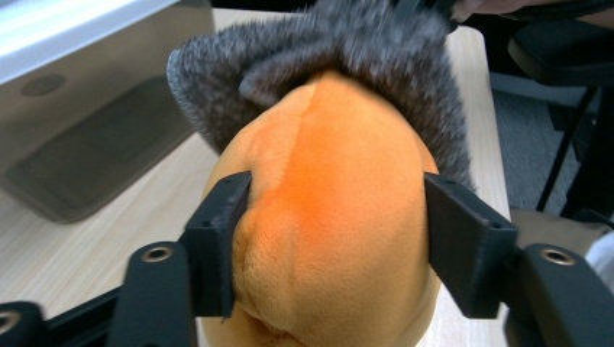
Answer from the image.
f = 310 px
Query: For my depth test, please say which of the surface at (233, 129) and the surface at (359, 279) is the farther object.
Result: The surface at (233, 129) sits farther back.
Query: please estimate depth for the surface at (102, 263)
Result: Somewhere near 219 millimetres.
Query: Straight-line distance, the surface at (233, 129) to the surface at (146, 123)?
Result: roughly 144 millimetres
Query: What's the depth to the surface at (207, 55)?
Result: The camera is 125 millimetres from the surface at (207, 55).
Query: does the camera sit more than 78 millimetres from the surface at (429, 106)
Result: yes
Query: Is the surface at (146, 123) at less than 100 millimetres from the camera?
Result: no
